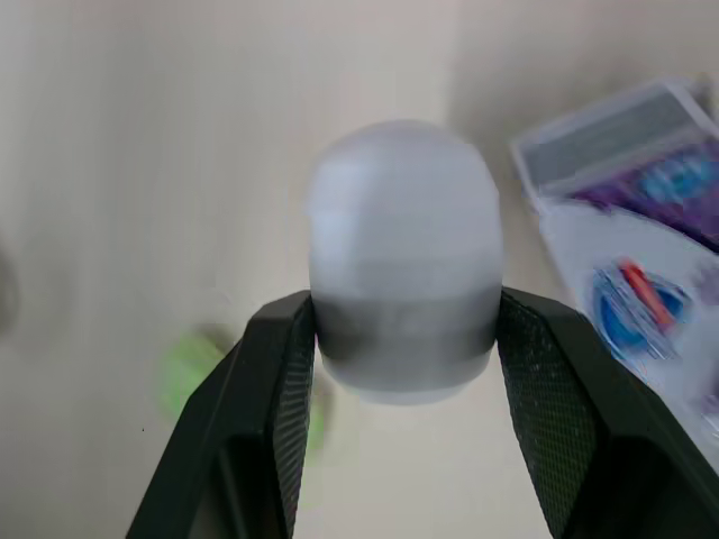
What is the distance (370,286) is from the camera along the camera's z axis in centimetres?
8.5

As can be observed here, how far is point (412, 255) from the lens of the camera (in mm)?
83

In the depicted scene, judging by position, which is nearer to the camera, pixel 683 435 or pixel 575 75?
pixel 683 435

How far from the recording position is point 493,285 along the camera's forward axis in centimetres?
9.0

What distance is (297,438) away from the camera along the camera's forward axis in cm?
7.4

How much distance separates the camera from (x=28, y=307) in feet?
0.92

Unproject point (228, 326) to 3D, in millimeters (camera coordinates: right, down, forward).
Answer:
(-65, 27, 215)

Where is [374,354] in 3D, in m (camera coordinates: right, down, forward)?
(0.003, 0.017, 0.088)

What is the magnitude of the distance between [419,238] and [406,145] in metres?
0.02

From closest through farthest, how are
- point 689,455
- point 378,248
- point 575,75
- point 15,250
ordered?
point 689,455
point 378,248
point 575,75
point 15,250

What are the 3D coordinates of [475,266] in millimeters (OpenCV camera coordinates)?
(22, -1, 86)

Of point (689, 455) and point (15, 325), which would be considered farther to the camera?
point (15, 325)

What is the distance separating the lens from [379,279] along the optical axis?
84 mm

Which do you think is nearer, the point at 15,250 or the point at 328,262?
the point at 328,262

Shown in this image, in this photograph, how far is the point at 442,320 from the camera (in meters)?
0.09

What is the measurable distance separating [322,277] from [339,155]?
0.082 ft

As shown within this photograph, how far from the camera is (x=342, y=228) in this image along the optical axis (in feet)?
0.28

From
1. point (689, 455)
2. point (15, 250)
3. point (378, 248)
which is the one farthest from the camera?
point (15, 250)

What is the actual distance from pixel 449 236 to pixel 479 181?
0.01 meters

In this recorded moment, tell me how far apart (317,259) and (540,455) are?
5.4cm

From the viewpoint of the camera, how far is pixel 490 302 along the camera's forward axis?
3.53 inches
